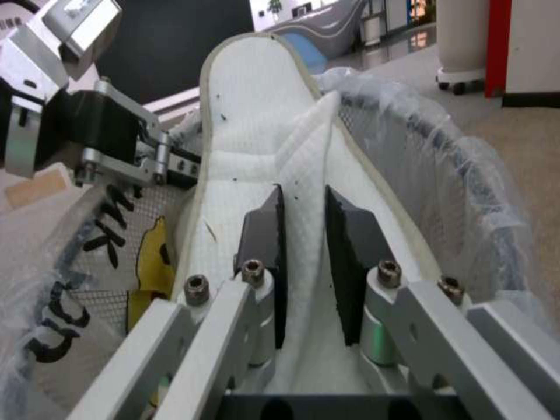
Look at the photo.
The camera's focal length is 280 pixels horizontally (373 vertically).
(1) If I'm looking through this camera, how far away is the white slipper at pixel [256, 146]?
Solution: 15.9 centimeters
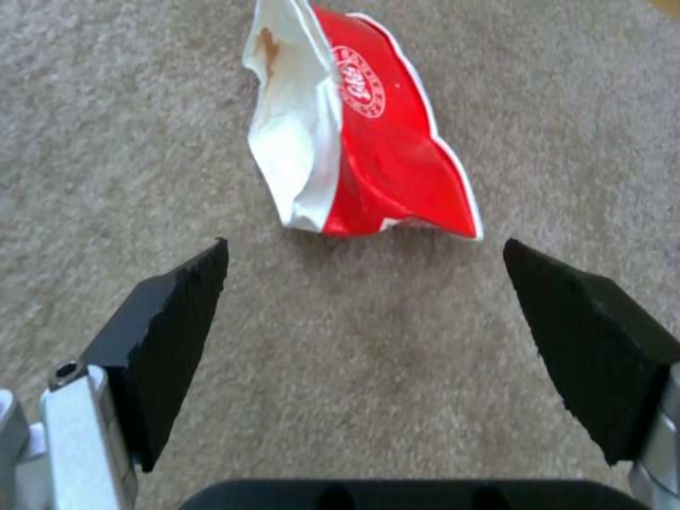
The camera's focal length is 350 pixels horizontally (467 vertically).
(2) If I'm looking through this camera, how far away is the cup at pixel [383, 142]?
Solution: 17.0 centimeters
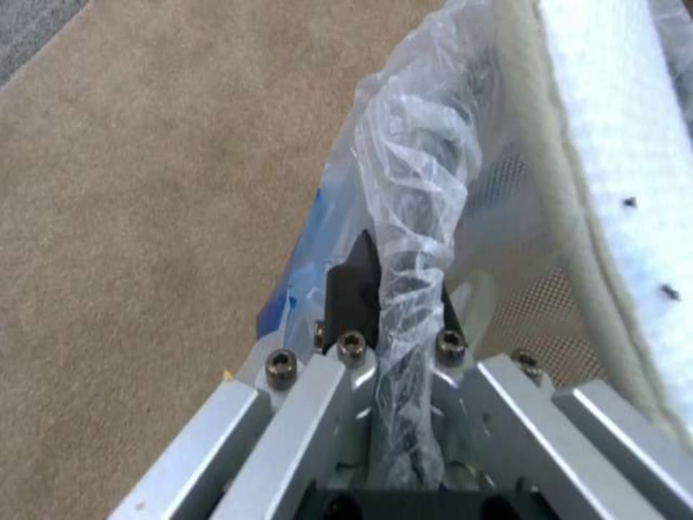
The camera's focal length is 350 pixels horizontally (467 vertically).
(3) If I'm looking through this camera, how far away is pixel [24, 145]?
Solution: 43.4 centimeters
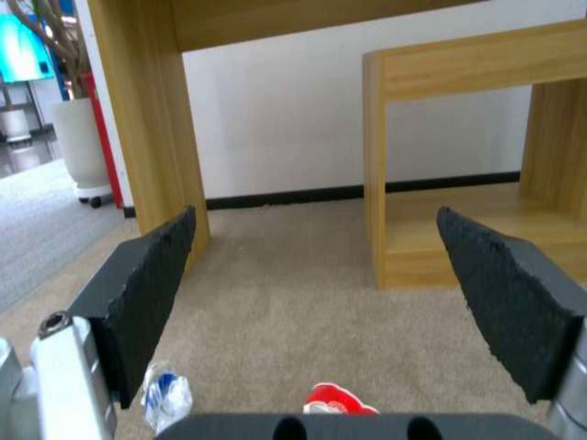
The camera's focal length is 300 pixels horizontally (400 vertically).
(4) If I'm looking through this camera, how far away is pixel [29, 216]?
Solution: 178.3 centimeters
